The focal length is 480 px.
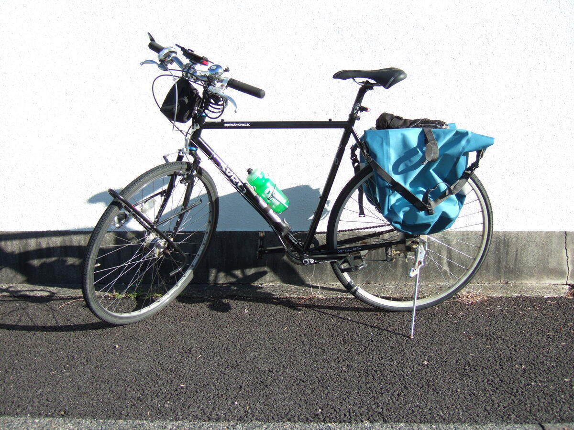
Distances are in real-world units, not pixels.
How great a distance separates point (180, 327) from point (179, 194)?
865 mm

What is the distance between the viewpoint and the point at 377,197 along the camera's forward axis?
2928 millimetres

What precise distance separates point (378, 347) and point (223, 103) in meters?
1.70

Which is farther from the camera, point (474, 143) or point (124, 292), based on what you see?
point (124, 292)

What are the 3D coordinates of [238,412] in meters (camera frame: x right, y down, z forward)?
(-0.22, 0.92, 2.23)

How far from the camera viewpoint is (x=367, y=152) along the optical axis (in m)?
2.88

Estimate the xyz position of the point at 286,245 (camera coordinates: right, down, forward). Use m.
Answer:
(0.00, 0.20, 3.10)

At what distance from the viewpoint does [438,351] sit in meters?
2.73

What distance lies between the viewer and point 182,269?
329cm

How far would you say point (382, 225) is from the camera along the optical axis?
3219mm

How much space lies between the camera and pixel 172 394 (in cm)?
237

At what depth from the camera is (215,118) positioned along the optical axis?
2889mm

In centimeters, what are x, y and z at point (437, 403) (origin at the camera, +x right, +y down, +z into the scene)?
(72, 90, 228)

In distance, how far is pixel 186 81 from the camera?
8.91 feet

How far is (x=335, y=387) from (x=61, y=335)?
1740 mm

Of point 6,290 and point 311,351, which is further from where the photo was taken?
point 6,290

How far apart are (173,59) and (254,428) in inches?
77.5

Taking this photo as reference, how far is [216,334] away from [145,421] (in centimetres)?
83

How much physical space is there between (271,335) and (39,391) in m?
1.27

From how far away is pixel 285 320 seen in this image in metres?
3.13

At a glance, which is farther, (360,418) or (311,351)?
(311,351)

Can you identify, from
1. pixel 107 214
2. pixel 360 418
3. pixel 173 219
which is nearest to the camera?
pixel 360 418

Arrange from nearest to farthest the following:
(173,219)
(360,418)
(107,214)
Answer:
1. (360,418)
2. (107,214)
3. (173,219)
